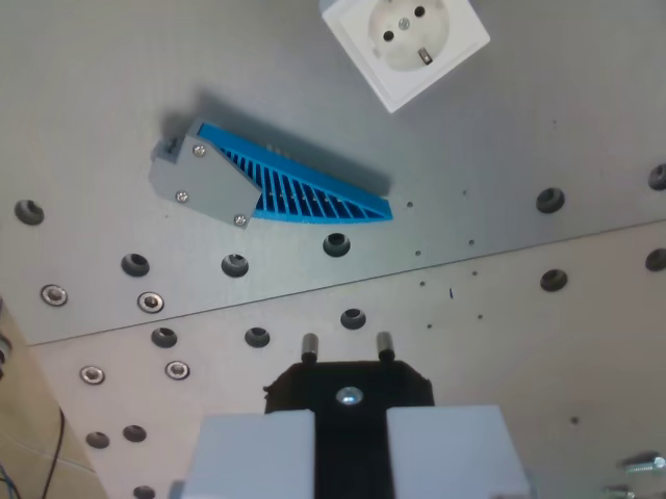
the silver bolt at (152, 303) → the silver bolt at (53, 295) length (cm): 7
